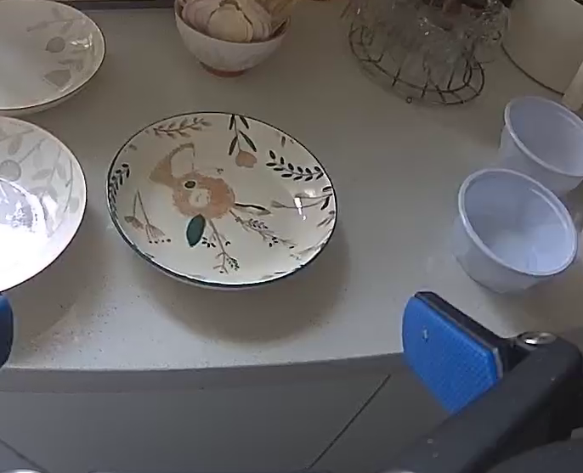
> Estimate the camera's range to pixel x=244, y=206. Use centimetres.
52.5 cm
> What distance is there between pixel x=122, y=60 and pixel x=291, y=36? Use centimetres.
20.0 cm
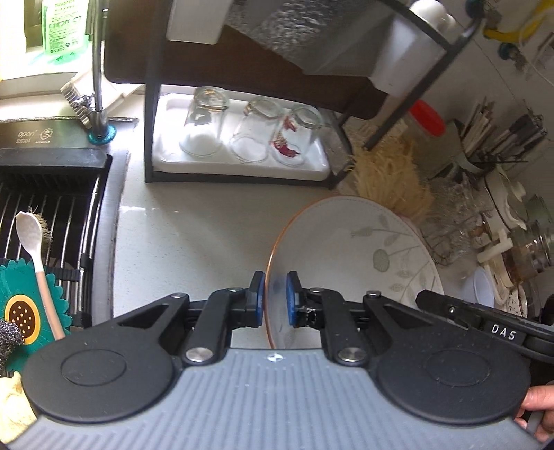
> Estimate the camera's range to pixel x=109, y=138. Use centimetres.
30.3 cm
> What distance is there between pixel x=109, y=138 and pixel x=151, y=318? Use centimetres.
33.0 cm
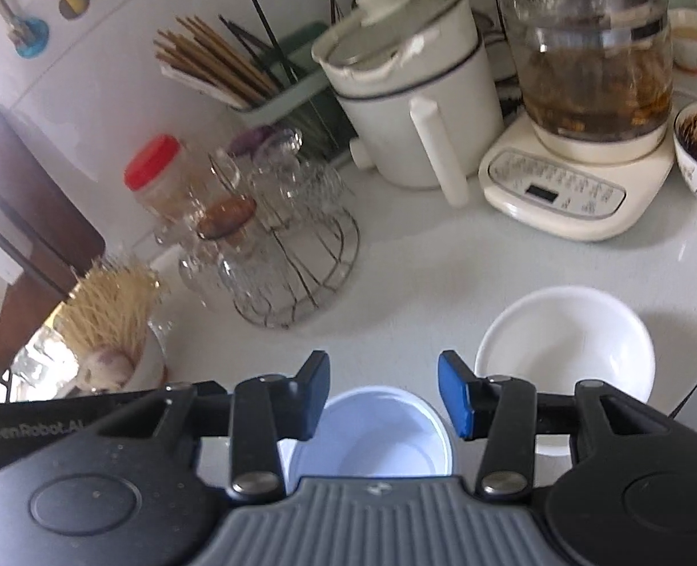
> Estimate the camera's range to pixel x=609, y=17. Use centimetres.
21.5 cm
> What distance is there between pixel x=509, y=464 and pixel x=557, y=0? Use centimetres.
31.2 cm
